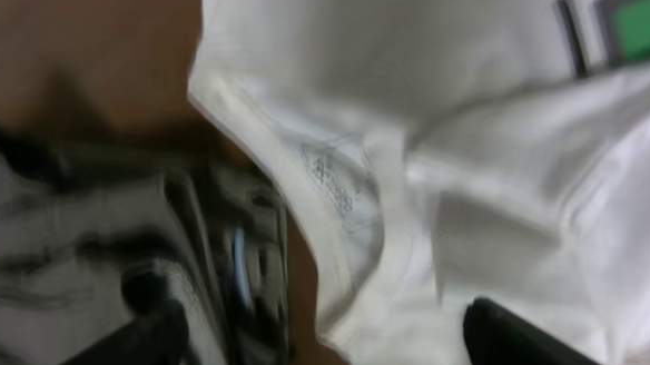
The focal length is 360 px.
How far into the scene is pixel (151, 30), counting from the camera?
approx. 24.7 cm

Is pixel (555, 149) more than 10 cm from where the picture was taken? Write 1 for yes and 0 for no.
1

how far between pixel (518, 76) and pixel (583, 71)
approx. 2.5 cm

